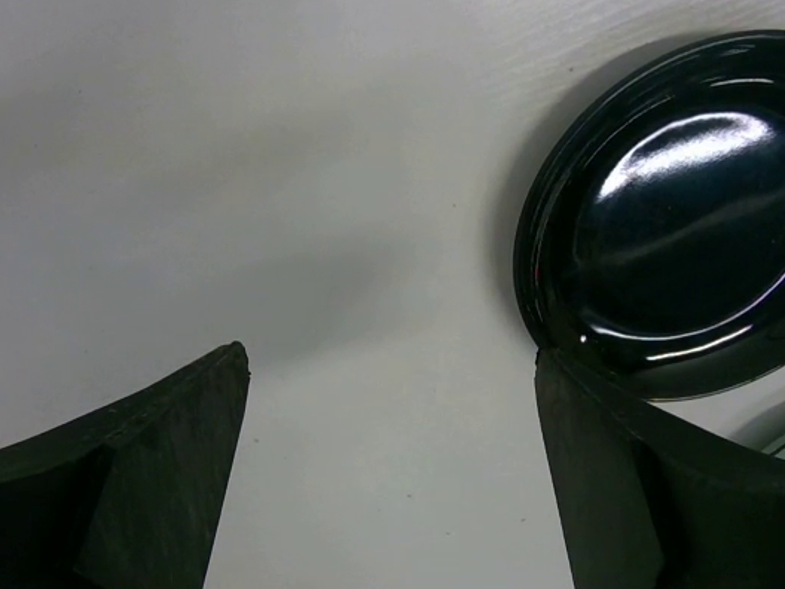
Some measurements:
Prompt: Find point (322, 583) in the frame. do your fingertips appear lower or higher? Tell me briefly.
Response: In the frame, the fingertips appear higher than point (322, 583).

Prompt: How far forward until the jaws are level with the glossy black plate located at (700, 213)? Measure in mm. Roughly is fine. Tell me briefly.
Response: 81 mm from the fingertips.

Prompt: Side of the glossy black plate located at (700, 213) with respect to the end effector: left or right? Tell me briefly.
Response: Should be right.

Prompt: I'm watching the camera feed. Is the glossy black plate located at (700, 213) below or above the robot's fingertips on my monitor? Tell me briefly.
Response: In the image, the glossy black plate located at (700, 213) is above the robot's fingertips.

